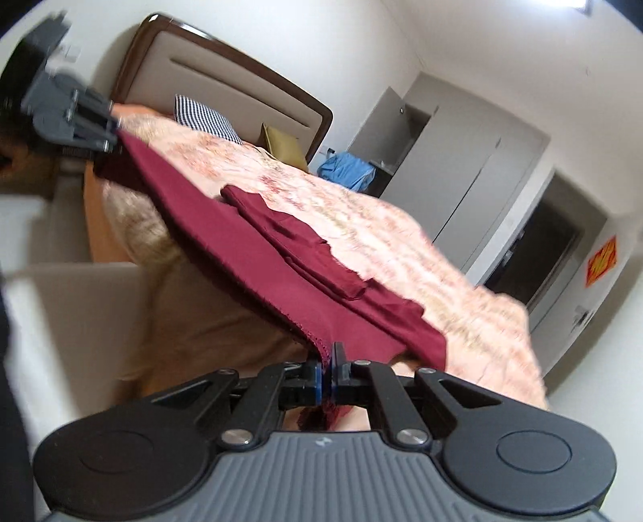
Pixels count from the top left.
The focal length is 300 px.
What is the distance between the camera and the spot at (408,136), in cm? Maybe 371.4 cm.
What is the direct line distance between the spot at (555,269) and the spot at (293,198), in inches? Around 170.4 in, point to point.
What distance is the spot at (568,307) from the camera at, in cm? I'd estimate 205.1 cm.
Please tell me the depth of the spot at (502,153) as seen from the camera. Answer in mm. I'd estimate 2599 mm.
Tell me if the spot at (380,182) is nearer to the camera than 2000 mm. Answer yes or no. No.
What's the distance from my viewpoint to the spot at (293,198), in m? Estimated at 0.942 m.
